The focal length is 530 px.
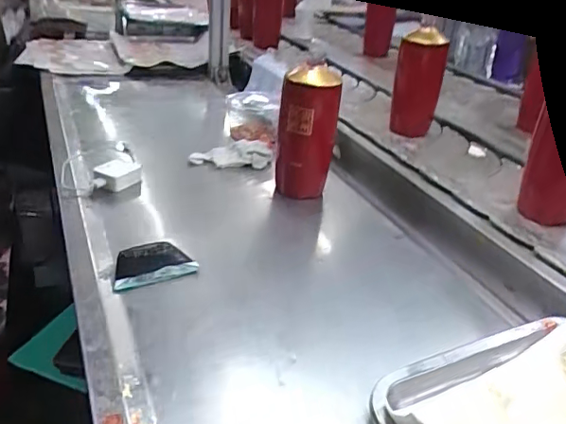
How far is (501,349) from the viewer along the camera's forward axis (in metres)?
0.490

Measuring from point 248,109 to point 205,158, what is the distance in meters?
0.202

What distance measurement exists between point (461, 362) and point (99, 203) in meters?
0.511

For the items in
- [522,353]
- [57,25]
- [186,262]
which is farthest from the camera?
[57,25]

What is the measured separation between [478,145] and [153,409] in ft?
2.550

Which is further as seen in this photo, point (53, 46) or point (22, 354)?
point (53, 46)

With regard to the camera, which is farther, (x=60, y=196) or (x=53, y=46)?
(x=53, y=46)

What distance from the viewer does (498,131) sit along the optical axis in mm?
1163

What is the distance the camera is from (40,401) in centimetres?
99.8

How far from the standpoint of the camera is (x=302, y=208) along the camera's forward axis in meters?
0.786

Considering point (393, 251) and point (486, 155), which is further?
point (486, 155)

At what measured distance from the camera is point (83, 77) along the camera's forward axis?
1.231 metres

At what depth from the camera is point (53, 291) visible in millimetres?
1572

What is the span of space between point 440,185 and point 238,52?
86.5 cm

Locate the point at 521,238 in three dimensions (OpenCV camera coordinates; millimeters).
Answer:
(306, 33, 681)

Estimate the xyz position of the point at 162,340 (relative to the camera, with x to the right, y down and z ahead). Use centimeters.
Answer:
(-11.1, 11.8, 48.8)

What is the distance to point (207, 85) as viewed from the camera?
1.274 metres

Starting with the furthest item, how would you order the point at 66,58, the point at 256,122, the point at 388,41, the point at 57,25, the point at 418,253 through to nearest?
the point at 388,41 → the point at 57,25 → the point at 66,58 → the point at 256,122 → the point at 418,253

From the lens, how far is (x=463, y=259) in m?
0.653

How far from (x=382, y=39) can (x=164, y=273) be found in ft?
4.287

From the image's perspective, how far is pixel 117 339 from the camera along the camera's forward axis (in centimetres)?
47.6

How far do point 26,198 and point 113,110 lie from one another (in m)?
1.047

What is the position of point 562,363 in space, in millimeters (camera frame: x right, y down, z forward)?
(255, 139, 485)
